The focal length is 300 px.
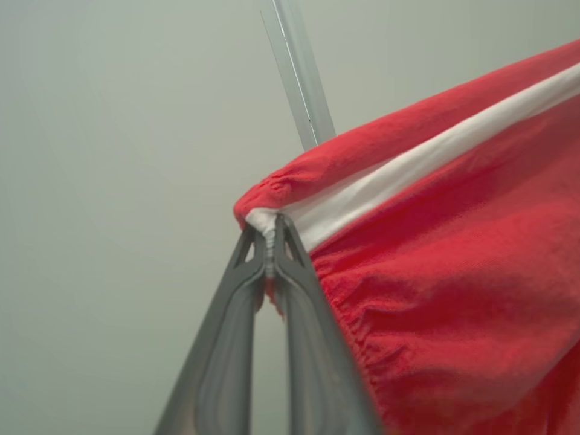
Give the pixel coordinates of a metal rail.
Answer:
[300,78]

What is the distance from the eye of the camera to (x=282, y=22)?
50.6 cm

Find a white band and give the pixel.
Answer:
(448, 145)

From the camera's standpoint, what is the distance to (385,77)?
57.0cm

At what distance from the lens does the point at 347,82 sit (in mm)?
549

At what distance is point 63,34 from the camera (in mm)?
379

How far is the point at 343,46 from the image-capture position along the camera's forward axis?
0.54 meters

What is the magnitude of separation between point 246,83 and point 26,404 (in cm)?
62.5

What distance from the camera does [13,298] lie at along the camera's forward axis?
0.38m

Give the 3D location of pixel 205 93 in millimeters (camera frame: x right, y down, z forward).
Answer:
(-138, -206, 468)

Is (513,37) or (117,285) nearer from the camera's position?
(117,285)

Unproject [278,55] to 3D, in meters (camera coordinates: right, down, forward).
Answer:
(-0.019, -0.283, 0.504)

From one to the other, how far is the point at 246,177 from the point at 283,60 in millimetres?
217

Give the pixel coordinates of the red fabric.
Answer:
(465, 260)

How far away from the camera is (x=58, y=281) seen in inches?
15.89

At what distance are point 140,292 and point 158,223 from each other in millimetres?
115

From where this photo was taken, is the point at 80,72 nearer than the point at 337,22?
Yes

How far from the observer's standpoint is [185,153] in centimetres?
46.6

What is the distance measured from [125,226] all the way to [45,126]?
0.18 meters

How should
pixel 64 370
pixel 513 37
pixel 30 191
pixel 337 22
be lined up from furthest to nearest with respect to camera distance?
pixel 513 37
pixel 337 22
pixel 64 370
pixel 30 191

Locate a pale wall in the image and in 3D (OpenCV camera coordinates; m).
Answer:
[25, 181], at (-0.378, -0.051, 0.377)
